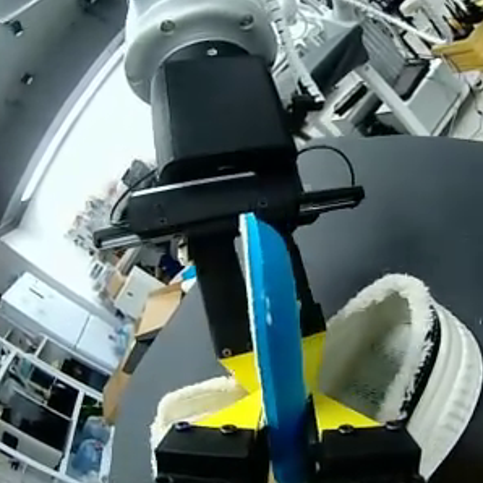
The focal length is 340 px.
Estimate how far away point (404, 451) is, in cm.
7.2
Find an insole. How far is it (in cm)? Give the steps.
Pixel: (276, 320)
Opposite edges: (255, 352), (300, 347)
Size in pixels = sqrt((300 - 255)**2 + (352 - 347)**2) = 45 px
Physical size ~ 1.3 cm
Distance from the camera = focal length * physical size / size in pixels = 340 * 1.3 / 45 = 9.8 cm
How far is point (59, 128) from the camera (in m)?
3.55
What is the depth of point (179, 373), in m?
0.45
